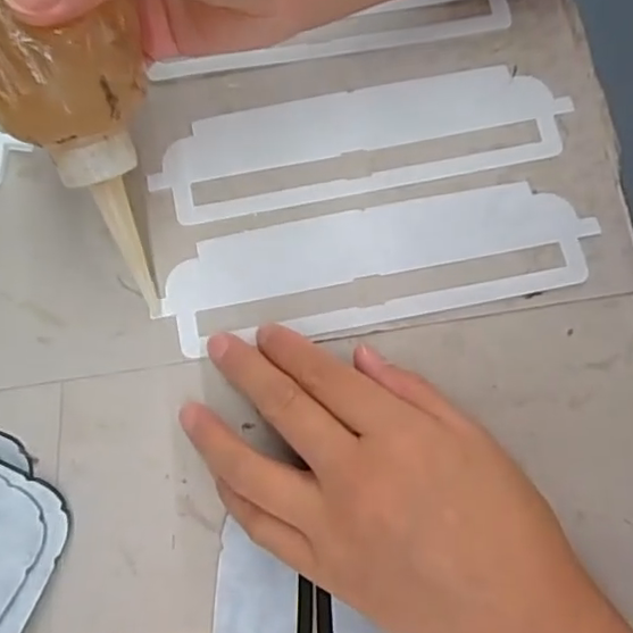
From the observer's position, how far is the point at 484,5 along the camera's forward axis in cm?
32.8

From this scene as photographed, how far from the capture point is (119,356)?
28.7cm

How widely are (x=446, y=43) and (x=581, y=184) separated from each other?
0.307 feet

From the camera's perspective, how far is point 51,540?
261mm

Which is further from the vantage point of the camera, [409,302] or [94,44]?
[409,302]

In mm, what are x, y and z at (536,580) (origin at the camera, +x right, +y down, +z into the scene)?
(73, 88, 226)

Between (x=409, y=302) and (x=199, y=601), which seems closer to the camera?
(x=199, y=601)

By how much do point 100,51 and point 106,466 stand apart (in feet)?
0.528

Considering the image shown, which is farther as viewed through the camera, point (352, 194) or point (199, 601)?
point (352, 194)

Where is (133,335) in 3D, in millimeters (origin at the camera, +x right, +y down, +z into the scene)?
(-79, 8, 288)

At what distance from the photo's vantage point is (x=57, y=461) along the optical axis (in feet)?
0.903

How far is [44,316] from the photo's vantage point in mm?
290

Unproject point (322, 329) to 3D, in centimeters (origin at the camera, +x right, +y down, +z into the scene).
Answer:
(0.2, 0.5, 28.9)

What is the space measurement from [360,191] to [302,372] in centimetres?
9.5

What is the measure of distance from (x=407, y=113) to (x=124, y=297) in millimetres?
155

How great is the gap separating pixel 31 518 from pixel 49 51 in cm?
17.4

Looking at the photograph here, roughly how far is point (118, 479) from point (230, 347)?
7.1 centimetres

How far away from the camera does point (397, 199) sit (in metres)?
0.302

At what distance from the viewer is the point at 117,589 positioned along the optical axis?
0.265 m

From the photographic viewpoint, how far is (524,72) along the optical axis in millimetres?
317

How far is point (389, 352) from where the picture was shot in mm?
288

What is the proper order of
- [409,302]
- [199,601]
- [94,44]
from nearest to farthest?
[94,44] < [199,601] < [409,302]

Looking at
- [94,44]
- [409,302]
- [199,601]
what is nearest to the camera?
[94,44]
